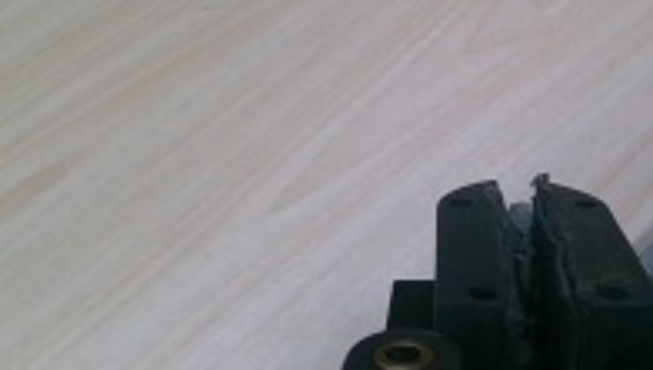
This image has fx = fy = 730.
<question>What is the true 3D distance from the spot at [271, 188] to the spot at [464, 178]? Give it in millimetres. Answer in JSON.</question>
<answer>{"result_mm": 54}</answer>
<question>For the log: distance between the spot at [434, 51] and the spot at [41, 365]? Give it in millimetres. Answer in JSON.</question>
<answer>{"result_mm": 138}</answer>
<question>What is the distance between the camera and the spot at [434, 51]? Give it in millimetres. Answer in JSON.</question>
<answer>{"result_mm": 218}</answer>
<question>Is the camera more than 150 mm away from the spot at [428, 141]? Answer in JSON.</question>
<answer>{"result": true}</answer>
